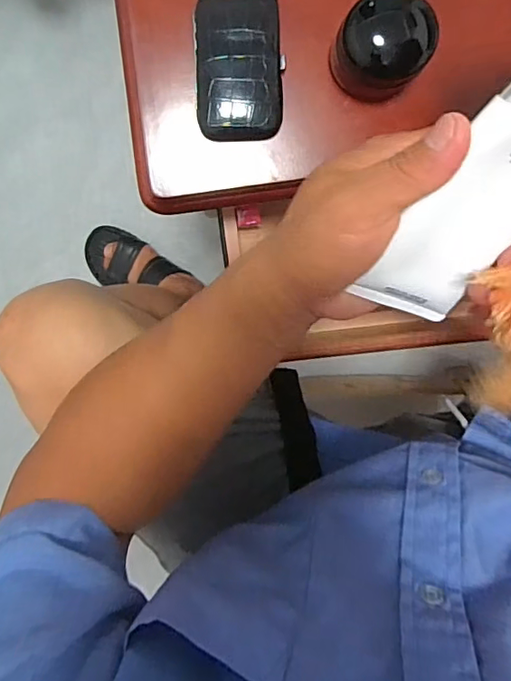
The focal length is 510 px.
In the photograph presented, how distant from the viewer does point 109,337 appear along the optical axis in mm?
388

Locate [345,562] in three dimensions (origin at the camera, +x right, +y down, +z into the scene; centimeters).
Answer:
(4.6, 11.4, 33.6)

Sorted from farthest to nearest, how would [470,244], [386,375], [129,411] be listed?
[386,375], [129,411], [470,244]

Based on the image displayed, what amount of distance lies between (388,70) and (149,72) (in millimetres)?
171

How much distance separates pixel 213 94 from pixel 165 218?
53.8 cm

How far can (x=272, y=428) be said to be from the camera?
0.513 m

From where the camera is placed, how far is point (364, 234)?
0.237m

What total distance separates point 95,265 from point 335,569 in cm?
65.4

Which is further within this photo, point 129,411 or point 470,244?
point 129,411

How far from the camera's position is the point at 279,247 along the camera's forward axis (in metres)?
0.259

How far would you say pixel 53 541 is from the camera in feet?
1.043

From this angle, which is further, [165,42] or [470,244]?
[165,42]

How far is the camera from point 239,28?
0.322 meters

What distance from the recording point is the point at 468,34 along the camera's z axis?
34.7 cm

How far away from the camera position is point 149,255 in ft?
2.664

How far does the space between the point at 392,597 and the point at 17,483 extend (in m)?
0.233

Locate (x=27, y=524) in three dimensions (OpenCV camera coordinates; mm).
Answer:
(-136, 101, 319)

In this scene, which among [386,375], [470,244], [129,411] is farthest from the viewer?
[386,375]

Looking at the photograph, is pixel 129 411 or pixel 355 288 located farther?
pixel 129 411

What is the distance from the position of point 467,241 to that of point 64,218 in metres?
0.736

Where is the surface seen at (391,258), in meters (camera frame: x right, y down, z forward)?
(0.066, -0.045, 0.263)

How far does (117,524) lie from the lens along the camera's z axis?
1.170 feet

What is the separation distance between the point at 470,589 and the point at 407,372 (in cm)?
60.1
